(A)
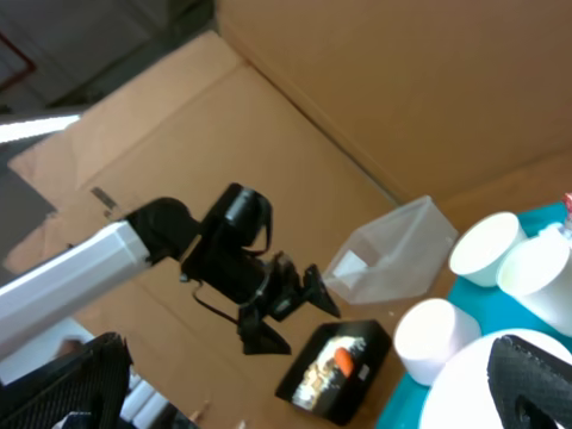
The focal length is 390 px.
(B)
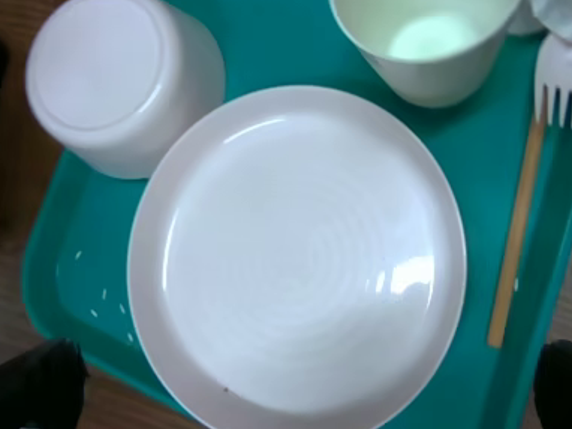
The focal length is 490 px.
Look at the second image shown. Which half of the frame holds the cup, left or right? left
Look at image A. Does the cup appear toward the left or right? right
